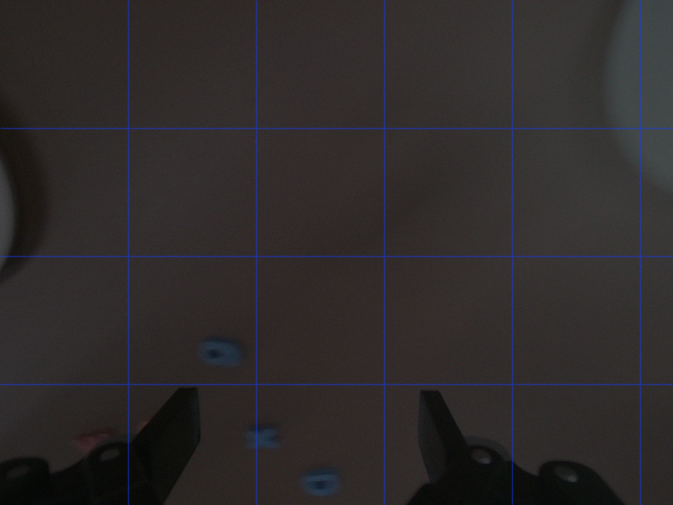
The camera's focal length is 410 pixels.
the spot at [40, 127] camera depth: 30 centimeters
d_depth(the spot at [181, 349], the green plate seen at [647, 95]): 7 centimeters
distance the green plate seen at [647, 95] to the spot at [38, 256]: 48 centimeters
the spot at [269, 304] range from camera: 35 centimeters
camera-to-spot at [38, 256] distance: 33 centimeters
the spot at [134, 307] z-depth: 35 centimeters
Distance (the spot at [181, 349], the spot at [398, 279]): 20 centimeters
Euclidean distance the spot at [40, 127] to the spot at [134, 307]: 15 centimeters
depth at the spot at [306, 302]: 35 centimeters
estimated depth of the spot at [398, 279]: 34 centimeters
